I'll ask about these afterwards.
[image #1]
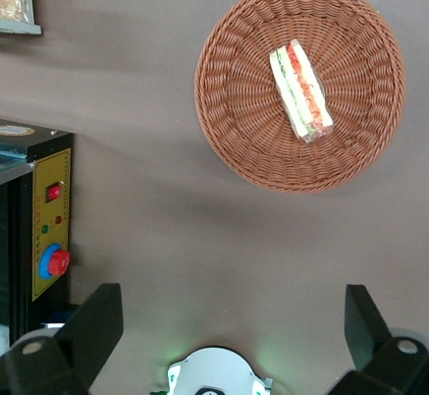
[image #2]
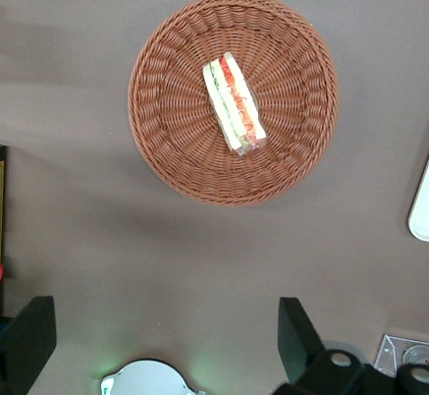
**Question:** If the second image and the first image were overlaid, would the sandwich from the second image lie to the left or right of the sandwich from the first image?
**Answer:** left

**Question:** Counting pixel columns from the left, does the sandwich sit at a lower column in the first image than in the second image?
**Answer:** no

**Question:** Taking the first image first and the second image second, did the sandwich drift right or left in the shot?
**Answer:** left

